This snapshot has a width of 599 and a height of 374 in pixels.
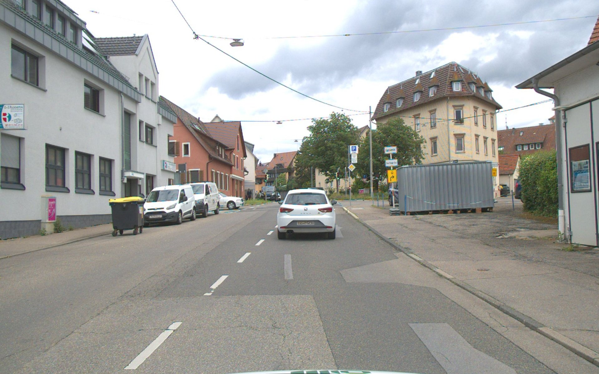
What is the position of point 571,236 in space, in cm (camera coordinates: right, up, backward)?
(669, -126, -1262)

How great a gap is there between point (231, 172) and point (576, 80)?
1891 inches

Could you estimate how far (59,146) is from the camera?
67.9 ft

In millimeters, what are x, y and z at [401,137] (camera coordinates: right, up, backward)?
(10596, 4830, -55186)

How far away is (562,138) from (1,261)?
14559 mm

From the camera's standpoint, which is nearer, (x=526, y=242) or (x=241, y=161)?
(x=526, y=242)

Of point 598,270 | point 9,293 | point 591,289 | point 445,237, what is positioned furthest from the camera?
point 445,237

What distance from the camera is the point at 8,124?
16.7 meters

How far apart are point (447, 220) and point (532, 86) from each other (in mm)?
7308

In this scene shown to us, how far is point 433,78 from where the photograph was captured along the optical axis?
63214 millimetres

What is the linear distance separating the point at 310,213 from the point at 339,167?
4792 centimetres

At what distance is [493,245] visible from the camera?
12.9 meters

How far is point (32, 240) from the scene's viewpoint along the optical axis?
17.3 metres

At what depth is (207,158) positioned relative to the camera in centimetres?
4836

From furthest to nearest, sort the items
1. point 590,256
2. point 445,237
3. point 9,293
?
point 445,237 > point 590,256 > point 9,293

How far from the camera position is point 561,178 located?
510 inches

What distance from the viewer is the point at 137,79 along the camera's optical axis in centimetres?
2963

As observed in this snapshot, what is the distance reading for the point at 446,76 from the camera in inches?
2450

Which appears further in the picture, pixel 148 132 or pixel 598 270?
pixel 148 132

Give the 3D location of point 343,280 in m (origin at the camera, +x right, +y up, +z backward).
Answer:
(0.66, -1.55, -8.52)

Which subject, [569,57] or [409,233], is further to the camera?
[409,233]

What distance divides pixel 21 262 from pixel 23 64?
11271mm

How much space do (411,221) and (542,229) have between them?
550 centimetres
